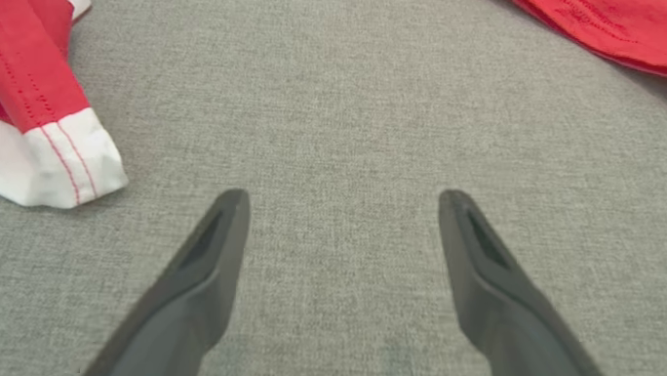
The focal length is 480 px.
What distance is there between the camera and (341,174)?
7.04 inches

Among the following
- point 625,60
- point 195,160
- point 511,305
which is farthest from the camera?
point 625,60

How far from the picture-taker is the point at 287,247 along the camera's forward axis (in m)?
0.157

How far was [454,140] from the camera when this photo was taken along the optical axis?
197 mm

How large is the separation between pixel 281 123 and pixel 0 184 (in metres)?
0.100

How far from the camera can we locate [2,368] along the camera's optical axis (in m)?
0.125

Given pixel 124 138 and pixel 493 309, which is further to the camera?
pixel 124 138

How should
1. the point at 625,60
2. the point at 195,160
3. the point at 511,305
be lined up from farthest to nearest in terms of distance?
1. the point at 625,60
2. the point at 195,160
3. the point at 511,305

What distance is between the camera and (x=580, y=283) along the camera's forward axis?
160 millimetres

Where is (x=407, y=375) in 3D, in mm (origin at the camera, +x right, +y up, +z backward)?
(21, -53, -136)

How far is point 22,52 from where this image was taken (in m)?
0.160

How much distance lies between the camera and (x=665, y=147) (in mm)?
206

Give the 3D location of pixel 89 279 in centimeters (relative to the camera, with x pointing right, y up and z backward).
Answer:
(-7.4, -2.8, -14.3)

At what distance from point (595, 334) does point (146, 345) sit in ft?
0.445

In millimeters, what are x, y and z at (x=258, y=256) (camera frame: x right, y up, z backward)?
(-24, -22, -153)

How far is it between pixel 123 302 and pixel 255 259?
41 millimetres

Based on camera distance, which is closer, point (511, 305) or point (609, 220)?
point (511, 305)

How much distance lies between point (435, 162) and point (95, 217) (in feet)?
0.408

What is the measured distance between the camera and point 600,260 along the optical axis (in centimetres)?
16.6

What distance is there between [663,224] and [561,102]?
70 millimetres

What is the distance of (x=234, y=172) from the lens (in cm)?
17.4

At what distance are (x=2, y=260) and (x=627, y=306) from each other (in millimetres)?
198
